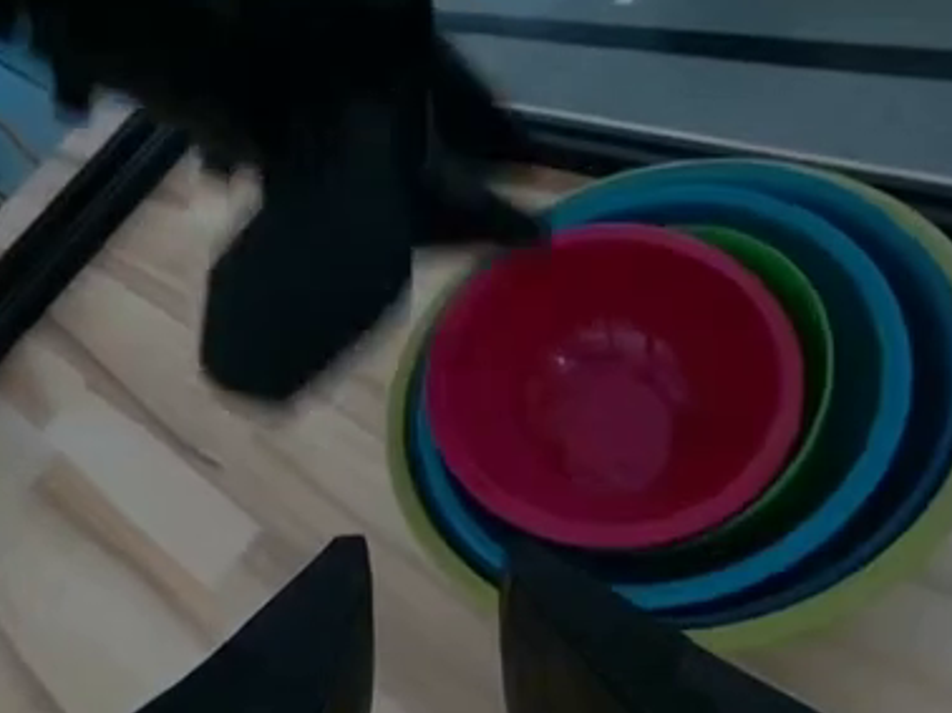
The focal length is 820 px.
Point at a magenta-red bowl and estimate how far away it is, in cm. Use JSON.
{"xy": [615, 381], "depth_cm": 31.2}
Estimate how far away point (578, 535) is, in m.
0.252
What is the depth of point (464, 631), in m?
0.342
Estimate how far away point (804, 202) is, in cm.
28.3
